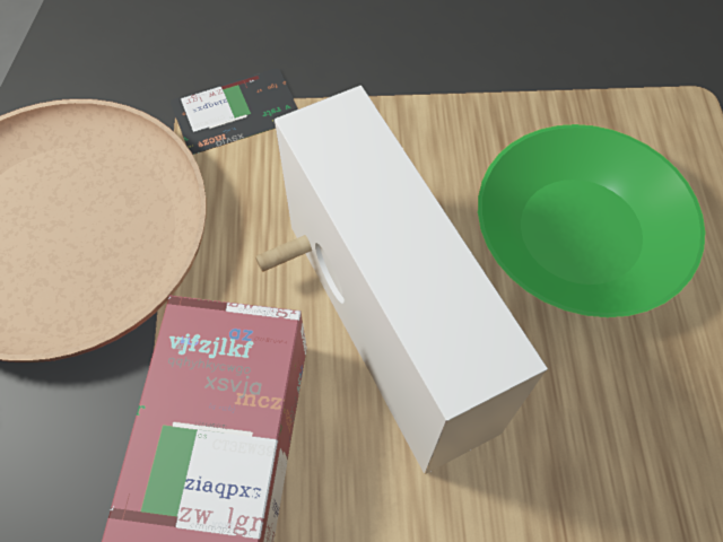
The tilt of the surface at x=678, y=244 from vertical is 51 degrees.
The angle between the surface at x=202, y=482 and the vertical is 90 degrees.
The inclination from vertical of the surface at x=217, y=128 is 90 degrees.
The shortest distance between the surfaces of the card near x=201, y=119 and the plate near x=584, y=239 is 14 cm.
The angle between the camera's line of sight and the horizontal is 63 degrees.
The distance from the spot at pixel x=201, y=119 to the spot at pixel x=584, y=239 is 28 cm.
